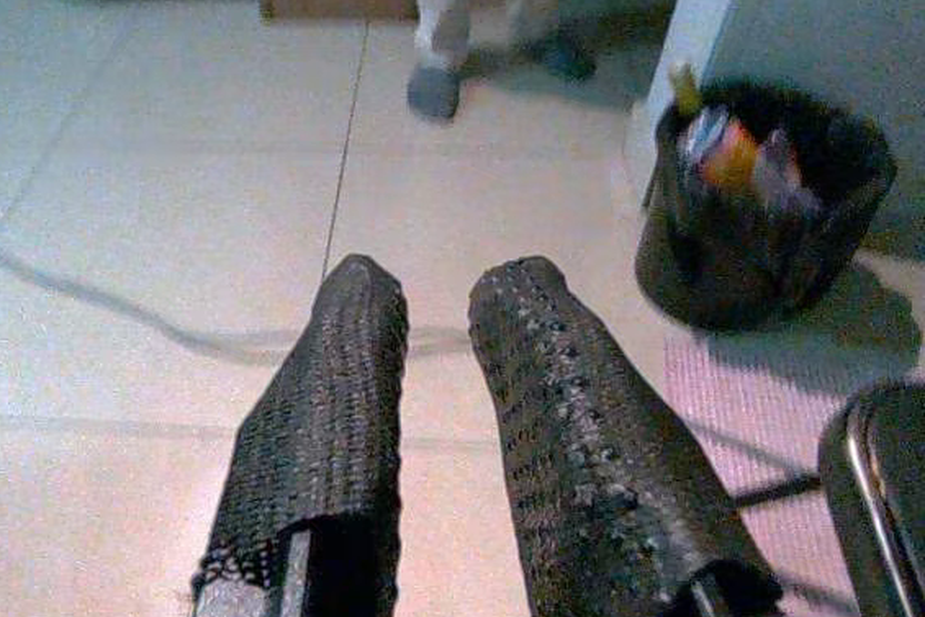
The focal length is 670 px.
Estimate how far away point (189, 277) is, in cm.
98.8
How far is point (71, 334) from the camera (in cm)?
93.3
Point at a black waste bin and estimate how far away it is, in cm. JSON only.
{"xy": [762, 220], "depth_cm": 77.3}
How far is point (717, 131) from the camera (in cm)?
81.8
